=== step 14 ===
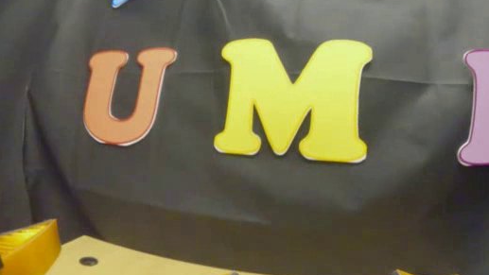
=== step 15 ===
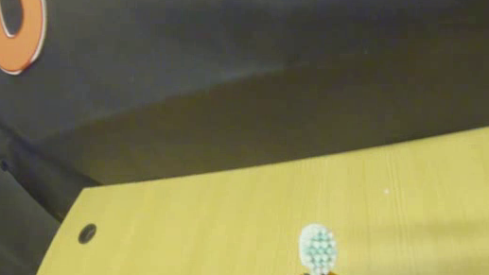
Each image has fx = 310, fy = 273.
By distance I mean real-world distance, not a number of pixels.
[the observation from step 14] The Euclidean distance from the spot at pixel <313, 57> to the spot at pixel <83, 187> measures 77.4 centimeters.
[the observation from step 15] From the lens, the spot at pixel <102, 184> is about 61.3 centimeters away.
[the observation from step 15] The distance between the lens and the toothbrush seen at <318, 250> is 12.5 centimeters.
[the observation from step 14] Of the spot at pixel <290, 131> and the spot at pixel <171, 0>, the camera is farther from the spot at pixel <171, 0>.
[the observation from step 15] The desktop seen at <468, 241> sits 21.7 centimeters from the camera.
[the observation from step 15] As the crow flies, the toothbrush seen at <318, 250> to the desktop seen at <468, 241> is 20.8 centimeters.
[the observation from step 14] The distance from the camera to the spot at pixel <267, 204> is 68.8 centimeters.
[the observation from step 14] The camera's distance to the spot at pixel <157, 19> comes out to 81.8 centimeters.
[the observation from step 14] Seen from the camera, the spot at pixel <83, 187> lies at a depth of 82.3 centimeters.
